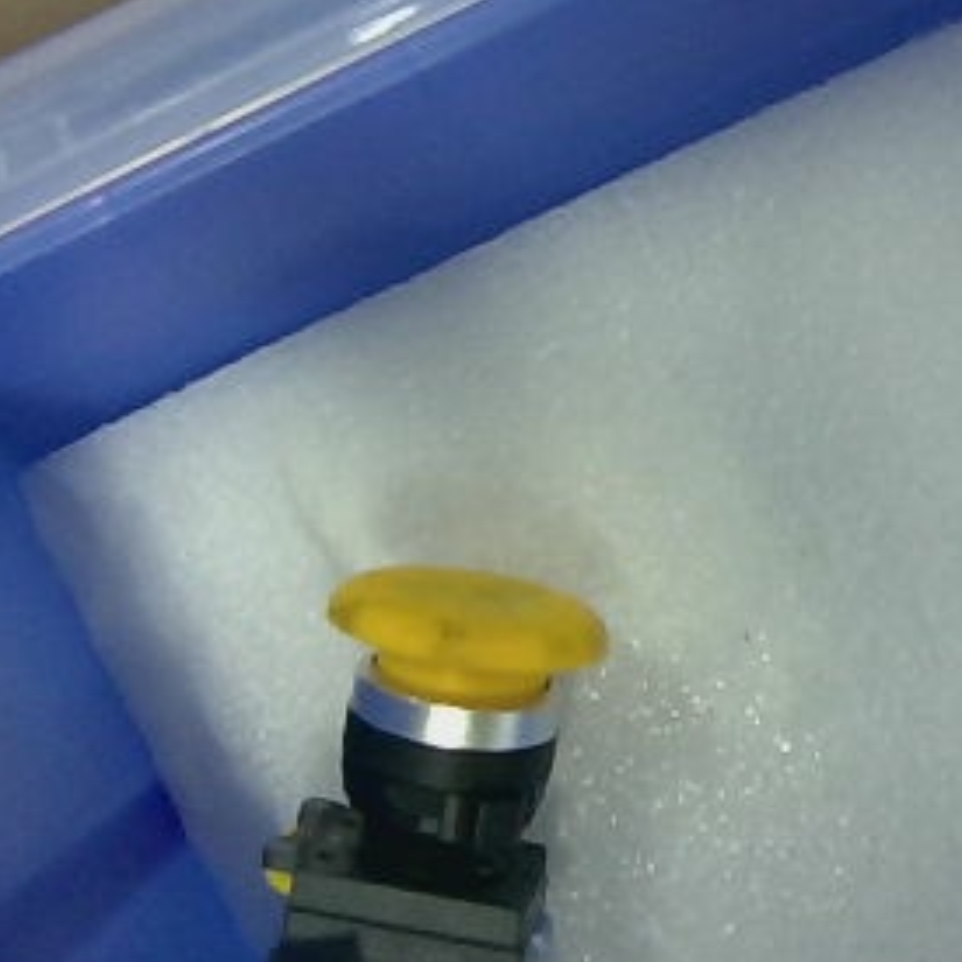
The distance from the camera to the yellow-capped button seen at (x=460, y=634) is 0.21 m.
